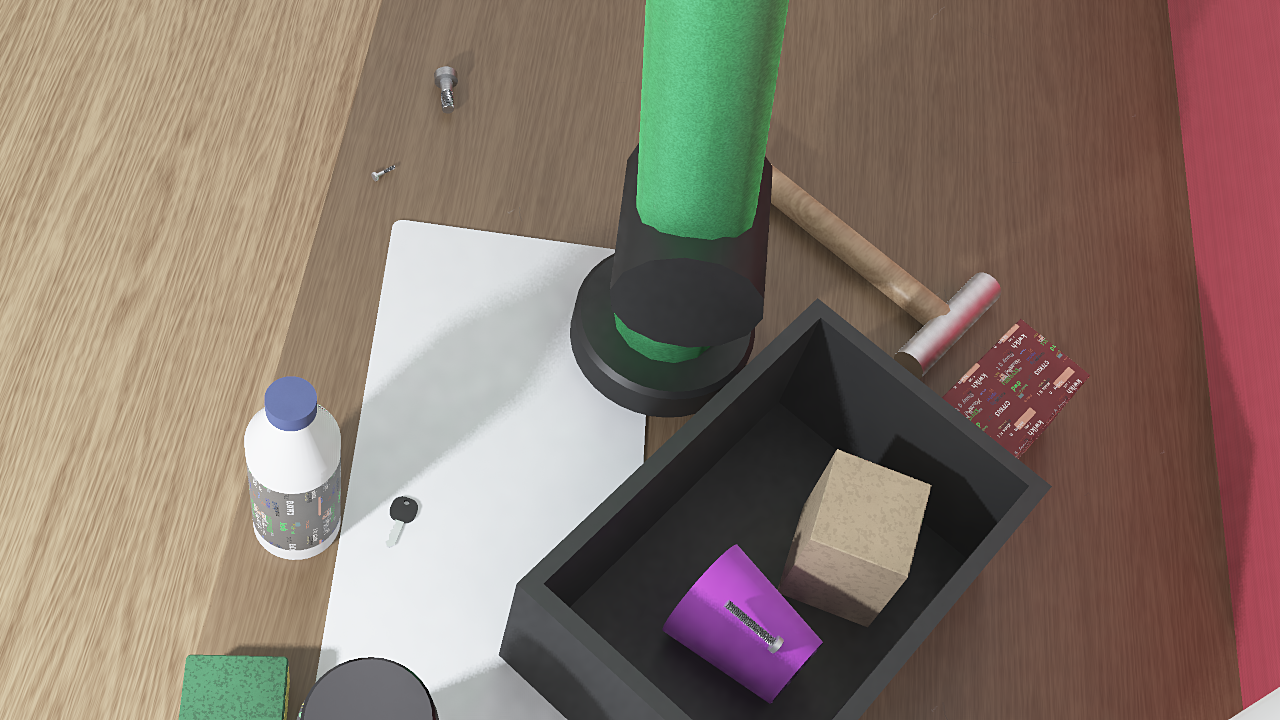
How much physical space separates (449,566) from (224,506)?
3.083 feet

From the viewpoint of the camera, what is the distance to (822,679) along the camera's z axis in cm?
102.2

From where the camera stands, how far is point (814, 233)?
1210mm

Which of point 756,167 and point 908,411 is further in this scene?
point 908,411

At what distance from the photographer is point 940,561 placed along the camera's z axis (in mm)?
1084

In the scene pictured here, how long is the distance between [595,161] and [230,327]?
3.083 ft

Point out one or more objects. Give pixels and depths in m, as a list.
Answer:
- hammer (891, 279): 1.187 m
- bottle (294, 471): 0.907 m

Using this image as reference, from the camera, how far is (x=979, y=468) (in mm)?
1015

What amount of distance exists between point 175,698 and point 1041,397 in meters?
1.12

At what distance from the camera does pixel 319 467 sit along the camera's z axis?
91.5 cm

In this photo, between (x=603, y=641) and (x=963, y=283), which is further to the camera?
(x=963, y=283)

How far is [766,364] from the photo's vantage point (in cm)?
100.5

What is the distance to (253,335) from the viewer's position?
2009 millimetres

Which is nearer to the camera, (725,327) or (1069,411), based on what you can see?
(725,327)

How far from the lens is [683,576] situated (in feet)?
3.42

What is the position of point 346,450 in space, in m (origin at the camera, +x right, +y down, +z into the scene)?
(-0.205, 0.063, 1.056)

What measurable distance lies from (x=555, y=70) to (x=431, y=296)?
25.5cm

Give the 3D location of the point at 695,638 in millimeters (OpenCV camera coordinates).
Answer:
(36, 179, 972)
